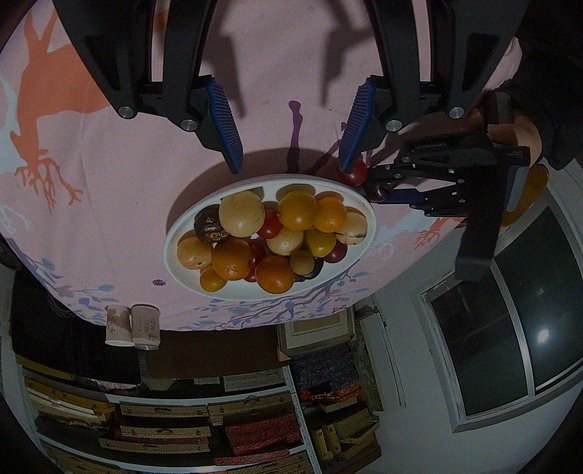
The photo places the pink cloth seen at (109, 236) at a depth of 7.9 inches.
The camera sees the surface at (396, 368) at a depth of 48.5 inches.
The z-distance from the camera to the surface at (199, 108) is 2.8 inches.
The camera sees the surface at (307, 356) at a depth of 56.3 inches.
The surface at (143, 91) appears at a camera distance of 2.4 inches.
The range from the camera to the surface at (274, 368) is 47.6 inches.
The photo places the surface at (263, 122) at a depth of 6.3 inches.
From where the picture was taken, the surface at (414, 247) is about 16.8 inches away.
